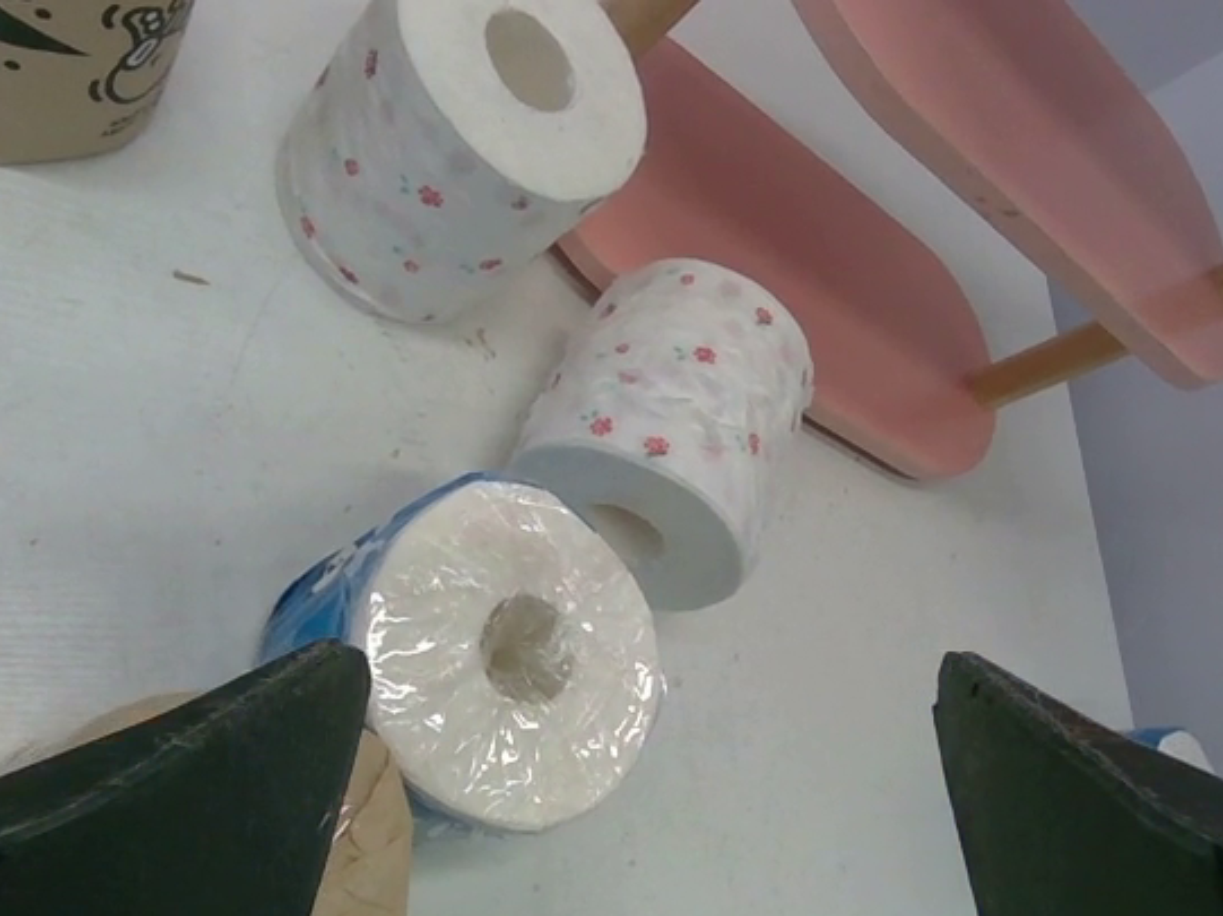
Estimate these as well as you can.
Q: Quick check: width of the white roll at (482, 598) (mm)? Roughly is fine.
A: 112 millimeters
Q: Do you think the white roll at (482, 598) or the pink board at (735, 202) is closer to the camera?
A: the white roll
